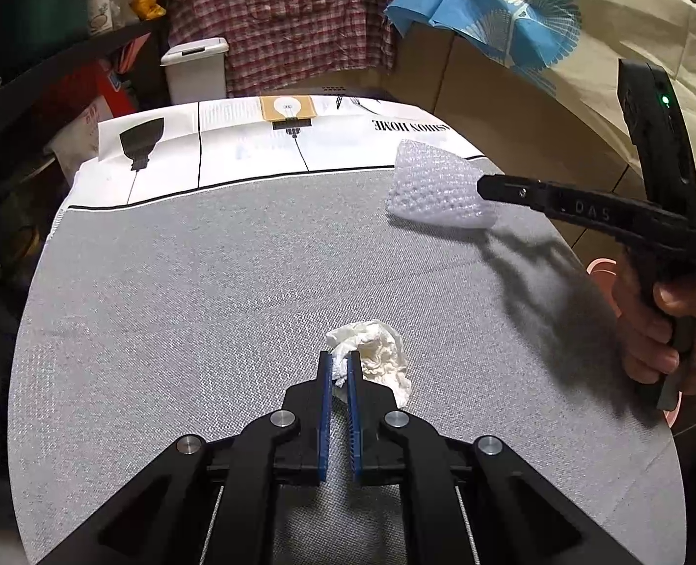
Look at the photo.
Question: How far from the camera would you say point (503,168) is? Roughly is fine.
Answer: 25 inches

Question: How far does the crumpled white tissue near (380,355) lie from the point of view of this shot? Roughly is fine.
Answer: 5 inches

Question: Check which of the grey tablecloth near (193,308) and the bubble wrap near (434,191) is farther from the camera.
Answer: the bubble wrap

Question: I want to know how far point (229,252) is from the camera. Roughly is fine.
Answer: 7 inches

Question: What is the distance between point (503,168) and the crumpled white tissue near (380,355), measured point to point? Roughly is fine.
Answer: 28 inches

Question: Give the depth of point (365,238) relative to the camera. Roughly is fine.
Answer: 8 inches

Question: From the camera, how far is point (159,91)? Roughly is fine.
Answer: 27 inches

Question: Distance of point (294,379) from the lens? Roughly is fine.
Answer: 6 inches

